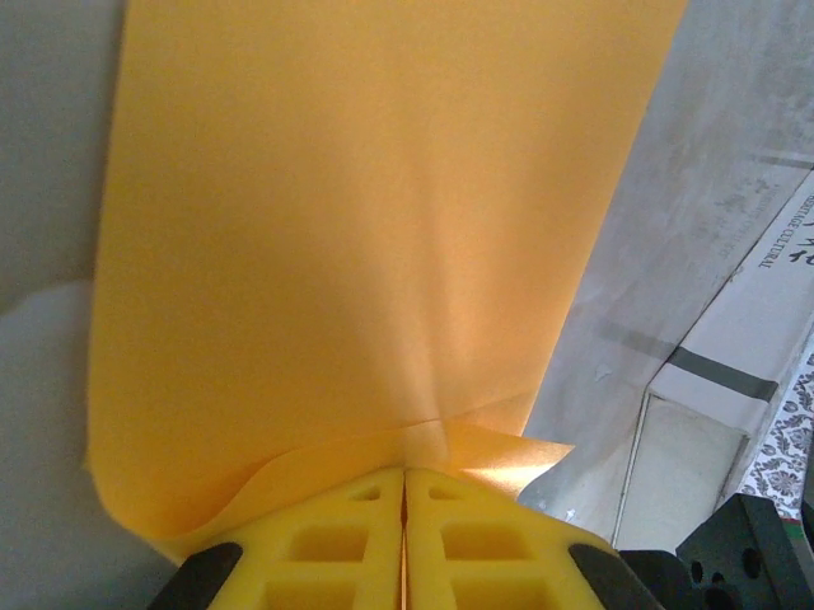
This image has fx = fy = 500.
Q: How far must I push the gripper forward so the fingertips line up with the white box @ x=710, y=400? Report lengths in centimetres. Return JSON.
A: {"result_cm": 9.6}
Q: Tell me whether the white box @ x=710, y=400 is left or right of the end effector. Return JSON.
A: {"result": "right"}
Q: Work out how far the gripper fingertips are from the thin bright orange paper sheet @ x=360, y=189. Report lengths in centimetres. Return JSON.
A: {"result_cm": 5.8}
